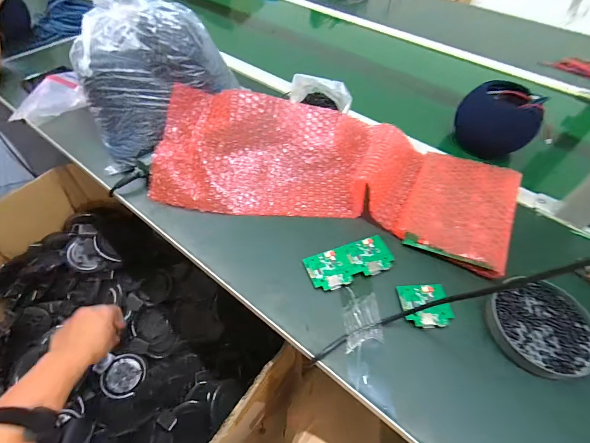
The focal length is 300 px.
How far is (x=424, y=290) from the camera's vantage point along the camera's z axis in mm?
385

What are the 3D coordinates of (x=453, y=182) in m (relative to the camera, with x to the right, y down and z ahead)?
(0.254, -0.062, 0.486)

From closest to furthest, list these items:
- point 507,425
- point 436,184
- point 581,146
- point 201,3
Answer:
point 507,425, point 436,184, point 581,146, point 201,3

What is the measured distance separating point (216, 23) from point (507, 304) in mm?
1456

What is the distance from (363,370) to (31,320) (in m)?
0.659

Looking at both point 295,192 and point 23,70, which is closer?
point 295,192

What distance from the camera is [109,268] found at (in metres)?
0.662

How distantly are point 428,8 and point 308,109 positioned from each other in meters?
1.002

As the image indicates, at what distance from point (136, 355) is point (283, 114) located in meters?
0.583

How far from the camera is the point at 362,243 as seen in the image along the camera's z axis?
427 mm

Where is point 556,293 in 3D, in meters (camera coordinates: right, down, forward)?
(0.329, 0.090, 0.382)

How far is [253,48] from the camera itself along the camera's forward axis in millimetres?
1326

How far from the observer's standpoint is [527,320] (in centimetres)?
36.3

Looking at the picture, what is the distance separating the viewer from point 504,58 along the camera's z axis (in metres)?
0.990

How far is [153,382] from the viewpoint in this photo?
0.639m

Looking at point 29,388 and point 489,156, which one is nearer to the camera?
point 29,388

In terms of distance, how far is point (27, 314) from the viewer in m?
0.605

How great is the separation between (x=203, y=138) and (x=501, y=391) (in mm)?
512

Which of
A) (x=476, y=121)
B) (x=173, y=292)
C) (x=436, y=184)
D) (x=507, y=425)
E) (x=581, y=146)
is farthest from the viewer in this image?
(x=581, y=146)

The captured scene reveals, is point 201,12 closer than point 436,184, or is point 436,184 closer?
point 436,184

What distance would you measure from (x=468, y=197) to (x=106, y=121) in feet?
1.906

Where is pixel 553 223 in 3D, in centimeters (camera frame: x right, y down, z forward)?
(40.2, 0.3, 47.2)

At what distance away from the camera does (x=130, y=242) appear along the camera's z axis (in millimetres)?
683
